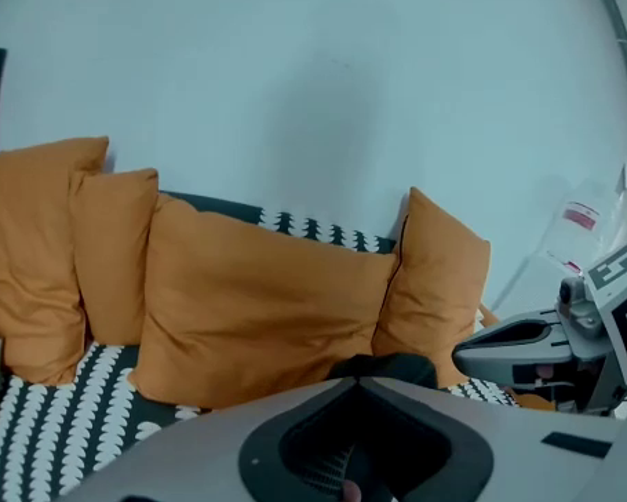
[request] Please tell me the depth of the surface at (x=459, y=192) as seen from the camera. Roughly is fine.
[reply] 0.54 m
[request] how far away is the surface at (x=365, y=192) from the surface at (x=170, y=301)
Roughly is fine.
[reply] 0.48 m
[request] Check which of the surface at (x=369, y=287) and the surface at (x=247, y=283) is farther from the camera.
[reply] the surface at (x=369, y=287)
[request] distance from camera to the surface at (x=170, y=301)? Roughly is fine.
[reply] 0.32 m
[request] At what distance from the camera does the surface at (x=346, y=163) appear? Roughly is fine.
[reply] 0.48 m
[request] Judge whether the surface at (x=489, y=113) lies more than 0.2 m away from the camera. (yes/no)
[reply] yes
